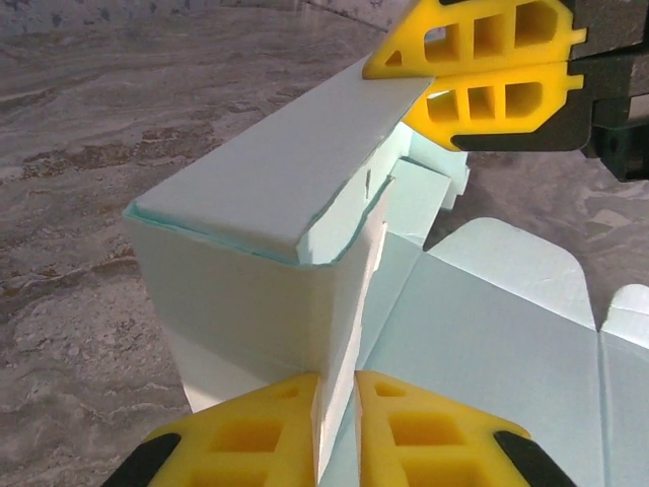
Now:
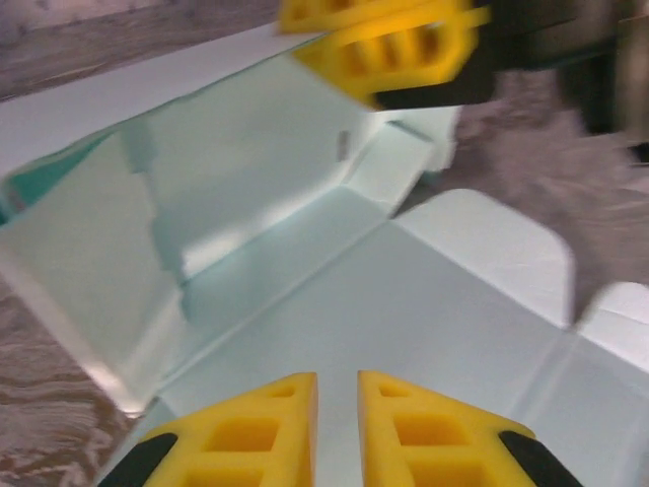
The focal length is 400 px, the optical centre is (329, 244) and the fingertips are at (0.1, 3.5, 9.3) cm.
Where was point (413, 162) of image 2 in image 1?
[434, 196]
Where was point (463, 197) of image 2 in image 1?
[486, 225]
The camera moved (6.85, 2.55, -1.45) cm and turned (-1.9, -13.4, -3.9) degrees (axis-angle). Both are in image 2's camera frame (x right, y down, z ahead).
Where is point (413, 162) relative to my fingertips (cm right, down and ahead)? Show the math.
In image 1: (434, 196)
Lens distortion: small
Corrected for the turn = (434, 196) rotated by (1.9, 13.4, 3.9) degrees = (547, 188)
Parallax in x = 547 − 413 = 134 px
Pixels from centre = 547 − 329 = 218 px
Depth = (focal length × move right − pixels from centre × move ahead) / parallax = (400 × 6.85 − 218 × (-1.45)) / 134 = (2740 − (-316.1)) / 134 = 3056.1 / 134 = 22.8 cm
Right of the camera = (x − centre x) × depth / focal length = (413 − 329) × 22.8 / 400 = 4.8 cm
Down from the camera = (y − centre y) × depth / focal length = (162 − 244) × 22.8 / 400 = -4.7 cm
From the fingertips = (right, down, depth) − fingertips = (4.8, -4.7, 22.8) − (0.1, 3.5, 9.3) = (4.7, -8.2, 13.5) cm
Between the fingers? no
